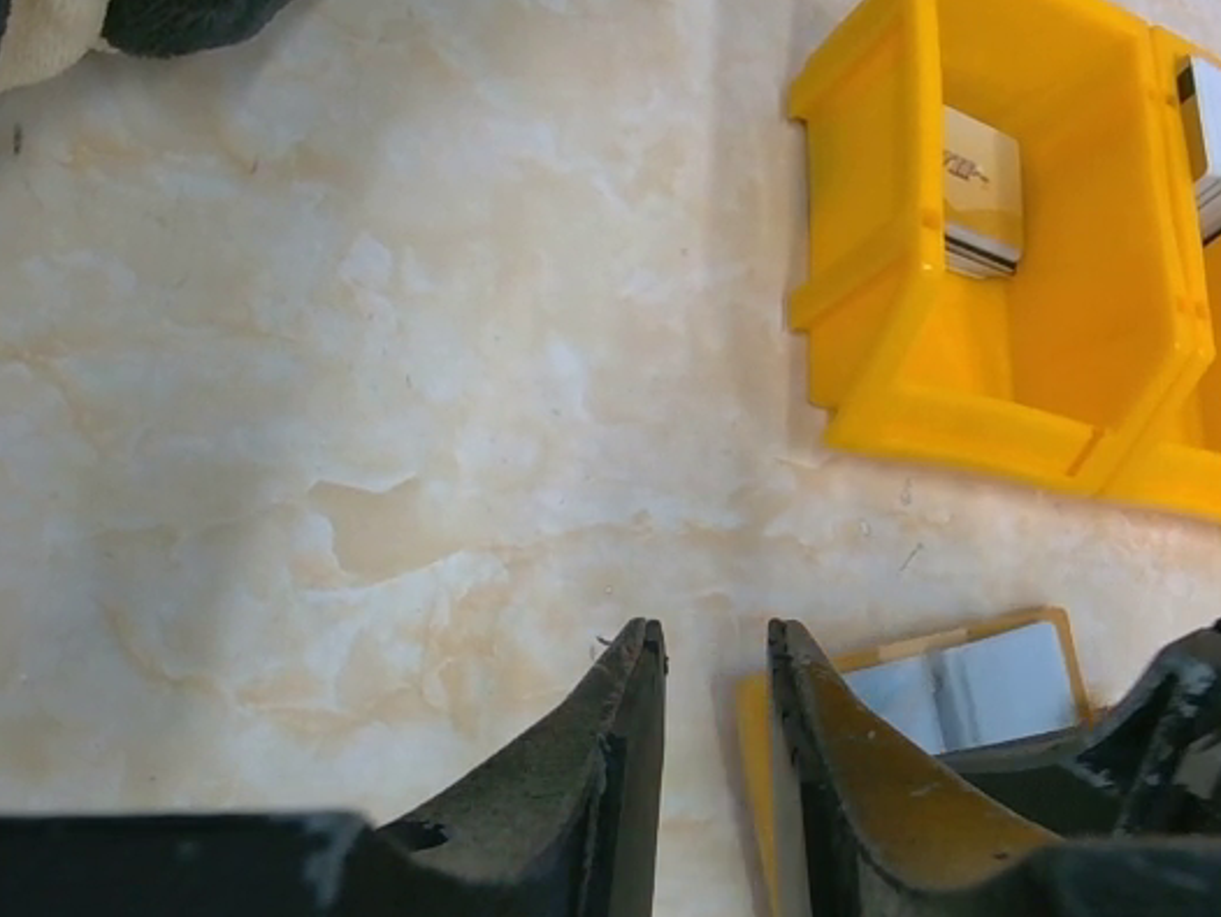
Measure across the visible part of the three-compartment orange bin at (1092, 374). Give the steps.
Actual span ≈ 17.7 cm
Edge pixels: (1096, 492), (1183, 43)
Span in pixels = √((1183 - 1096)² + (492 - 43)²) = 457 px
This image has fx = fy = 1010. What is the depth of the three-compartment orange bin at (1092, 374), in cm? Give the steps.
Depth = focal length × actual span / span in pixels = 1010 × 17.7 / 457 = 39.1 cm
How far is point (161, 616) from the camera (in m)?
0.25
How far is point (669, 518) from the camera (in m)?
0.32
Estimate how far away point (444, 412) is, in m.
0.29
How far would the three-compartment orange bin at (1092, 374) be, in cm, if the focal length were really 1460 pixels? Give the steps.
Depth = focal length × actual span / span in pixels = 1460 × 17.7 / 457 = 56.5 cm
